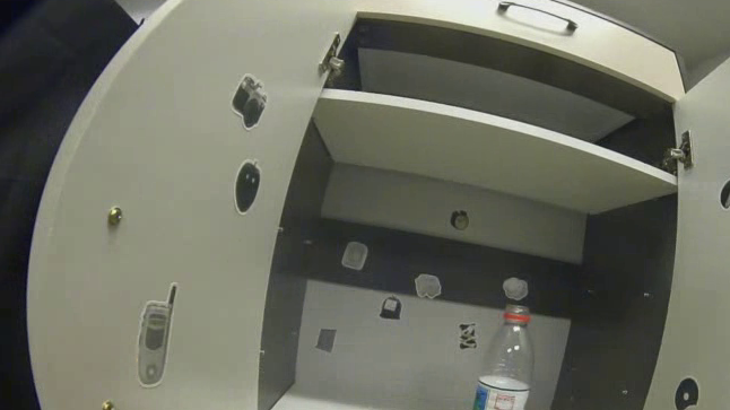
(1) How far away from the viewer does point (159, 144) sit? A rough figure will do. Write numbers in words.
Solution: One hundred fifty-eight millimetres
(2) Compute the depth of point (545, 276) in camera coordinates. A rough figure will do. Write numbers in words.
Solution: Five hundred eighty-seven millimetres
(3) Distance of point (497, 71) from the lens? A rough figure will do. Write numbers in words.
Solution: Five hundred twenty-seven millimetres
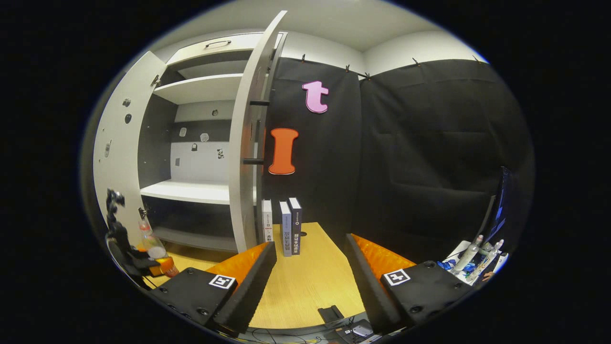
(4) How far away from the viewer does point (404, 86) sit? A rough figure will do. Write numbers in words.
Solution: Seven hundred thirty-nine millimetres
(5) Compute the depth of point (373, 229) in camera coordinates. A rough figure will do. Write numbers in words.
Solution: Nine hundred seventy-nine millimetres
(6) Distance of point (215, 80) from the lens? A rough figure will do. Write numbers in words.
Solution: Three hundred seventy-one millimetres
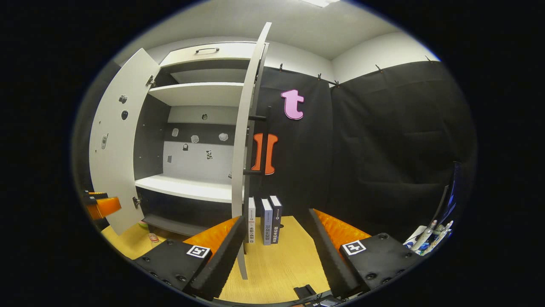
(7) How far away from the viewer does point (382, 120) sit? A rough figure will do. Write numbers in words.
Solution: Seven hundred three millimetres
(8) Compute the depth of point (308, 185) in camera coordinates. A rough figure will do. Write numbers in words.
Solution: One thousand forty-three millimetres
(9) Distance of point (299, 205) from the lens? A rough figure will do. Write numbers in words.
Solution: One thousand twenty-nine millimetres
